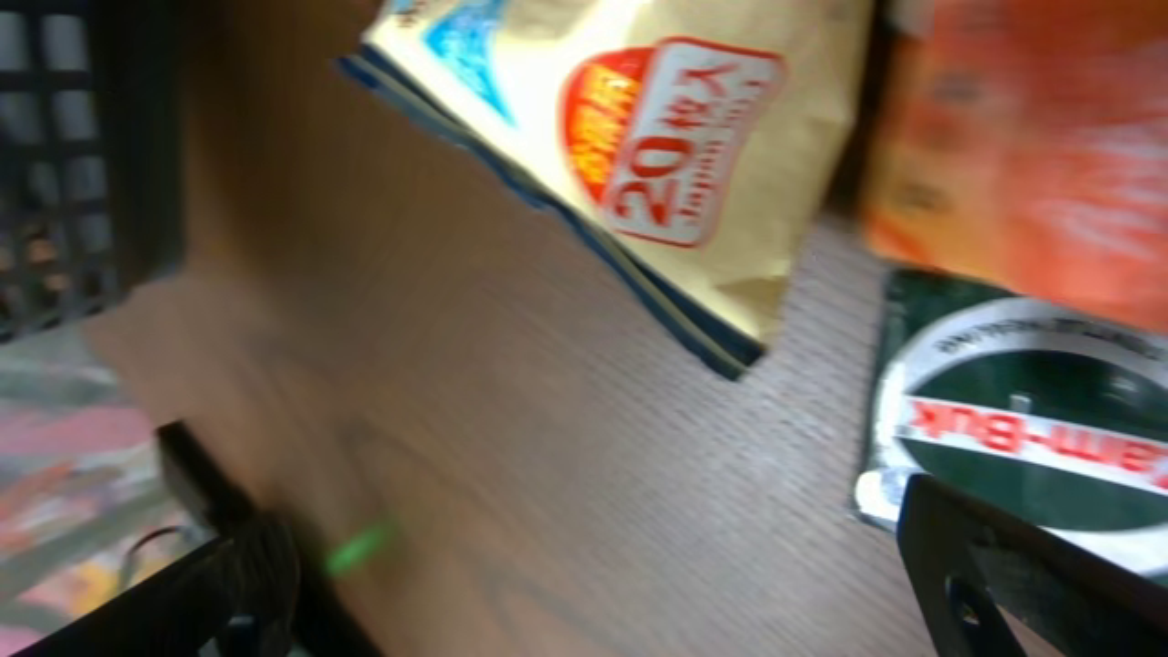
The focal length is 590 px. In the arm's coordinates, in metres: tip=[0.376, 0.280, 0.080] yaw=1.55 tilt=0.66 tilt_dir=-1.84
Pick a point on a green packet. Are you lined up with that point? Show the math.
Green packet: pixel (1019, 409)
Spot straight below the gripper: (775, 383)
Gap right in the picture ≈ 0.053 m
Gap up in the picture ≈ 0.016 m (measured parallel to the ground, though from here the point appears below the landing spot)
Picture right, in the arm's axes = (cos(yaw), sin(yaw)) = (cos(1.55), sin(1.55)) = (0.021, 1.000)
Picture up, in the arm's axes = (-sin(yaw), cos(yaw)) = (-1.000, 0.021)
Move = gap right * picture right + gap up * picture up = 0.053 * (0.021, 1.000) + 0.016 * (-1.000, 0.021) = (-0.015, 0.053) m
New position = tip + move = (0.376, 0.280) + (-0.015, 0.053) = (0.361, 0.333) m
Length of the move = sqrt((-0.015)^2 + 0.053^2) = 0.055 m
Lined up (within 0.02 m)? 0.055 >= 0.02, so no
